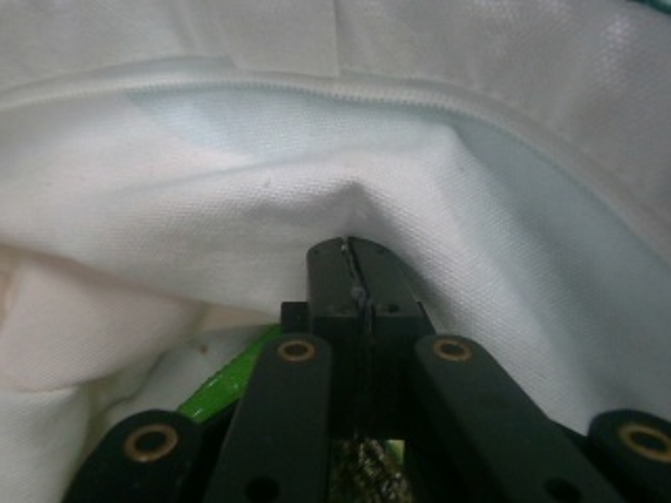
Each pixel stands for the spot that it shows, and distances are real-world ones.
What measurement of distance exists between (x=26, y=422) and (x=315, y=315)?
8.4cm

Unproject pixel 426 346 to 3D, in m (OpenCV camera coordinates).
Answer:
(0.014, 0.015, 0.072)

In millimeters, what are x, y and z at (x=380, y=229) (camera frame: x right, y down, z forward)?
(9, -5, 97)

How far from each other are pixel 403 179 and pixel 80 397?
101 mm

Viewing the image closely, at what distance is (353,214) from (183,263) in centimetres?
4.6

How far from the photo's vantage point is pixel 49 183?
110 millimetres

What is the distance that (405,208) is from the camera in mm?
90

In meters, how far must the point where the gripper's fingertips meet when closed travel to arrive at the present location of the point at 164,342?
0.05

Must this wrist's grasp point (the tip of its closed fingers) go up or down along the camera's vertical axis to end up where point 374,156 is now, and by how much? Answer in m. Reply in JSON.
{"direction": "up", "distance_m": 0.026}

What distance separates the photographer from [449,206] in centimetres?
9.2

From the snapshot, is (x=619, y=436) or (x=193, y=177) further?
(x=193, y=177)

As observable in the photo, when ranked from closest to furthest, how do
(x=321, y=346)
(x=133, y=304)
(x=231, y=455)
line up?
(x=231, y=455) → (x=321, y=346) → (x=133, y=304)

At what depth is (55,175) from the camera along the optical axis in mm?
111

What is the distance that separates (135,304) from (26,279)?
0.095 feet

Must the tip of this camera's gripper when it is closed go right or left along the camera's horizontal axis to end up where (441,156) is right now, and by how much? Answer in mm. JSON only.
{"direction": "right", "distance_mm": 20}

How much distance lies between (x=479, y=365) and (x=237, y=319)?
8.4cm

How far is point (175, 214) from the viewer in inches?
4.05

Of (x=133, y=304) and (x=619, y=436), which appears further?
(x=133, y=304)

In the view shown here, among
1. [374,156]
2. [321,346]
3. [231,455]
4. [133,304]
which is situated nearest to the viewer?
[231,455]

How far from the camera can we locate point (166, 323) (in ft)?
0.41

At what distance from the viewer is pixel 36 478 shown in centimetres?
11.1

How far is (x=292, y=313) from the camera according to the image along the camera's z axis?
87mm

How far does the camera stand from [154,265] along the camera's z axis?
10.9cm

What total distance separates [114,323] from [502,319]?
0.307 feet

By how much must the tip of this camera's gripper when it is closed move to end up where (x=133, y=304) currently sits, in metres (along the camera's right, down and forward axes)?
(-0.055, 0.008, 0.005)

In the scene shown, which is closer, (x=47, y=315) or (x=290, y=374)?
(x=290, y=374)

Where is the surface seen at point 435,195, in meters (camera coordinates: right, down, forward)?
(0.020, -0.011, 0.092)
